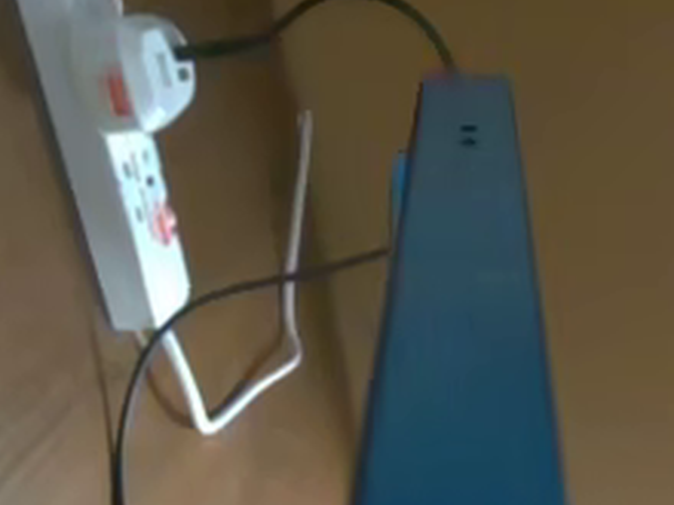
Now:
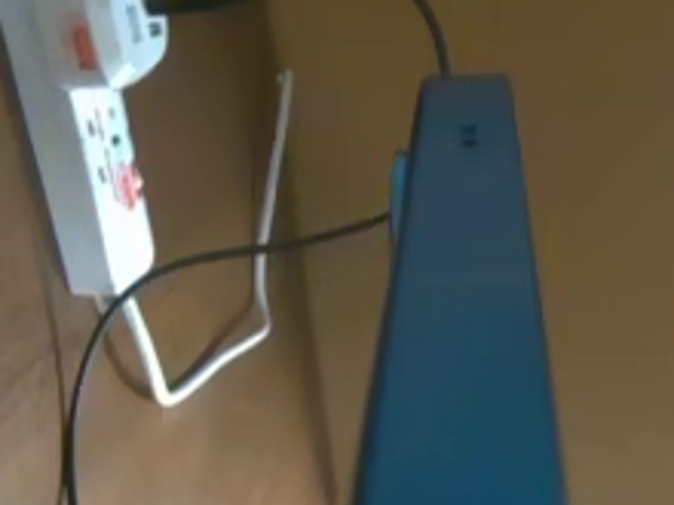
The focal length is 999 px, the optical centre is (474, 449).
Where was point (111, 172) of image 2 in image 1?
[147, 212]
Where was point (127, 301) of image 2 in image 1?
[166, 334]
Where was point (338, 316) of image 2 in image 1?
[366, 343]
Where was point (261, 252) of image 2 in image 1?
[289, 281]
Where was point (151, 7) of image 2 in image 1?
[179, 54]
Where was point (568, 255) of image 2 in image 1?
[588, 272]
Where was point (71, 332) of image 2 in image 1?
[115, 365]
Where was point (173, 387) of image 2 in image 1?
[212, 415]
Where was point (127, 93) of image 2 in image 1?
[158, 136]
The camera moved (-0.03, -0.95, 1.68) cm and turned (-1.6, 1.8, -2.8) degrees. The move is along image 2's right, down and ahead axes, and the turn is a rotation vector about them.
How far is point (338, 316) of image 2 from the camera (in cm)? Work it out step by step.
Match in image 1: (366, 343)
Lens distortion: small
Corrected for the turn = (366, 343) rotated by (1.6, -1.8, 2.8) degrees = (340, 308)
Shift in y = 308 - 316 = -8 px, too small to triangulate
Estimated depth ~ 94.4 cm
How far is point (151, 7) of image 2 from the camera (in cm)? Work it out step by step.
Match in image 1: (179, 54)
Lens distortion: small
Corrected for the turn = (179, 54) rotated by (1.6, -1.8, 2.8) degrees = (162, 2)
Shift in x = 162 - 151 = 11 px
Pixels from centre = 162 - 474 = -312 px
Depth = (focal length * move right - pixels from centre * move ahead) / shift = (999 * (-0.03) - (-312) * 1.68) / 11 = (-29.97 - (-524.16)) / 11 = 494.19 / 11 = 44.9 cm
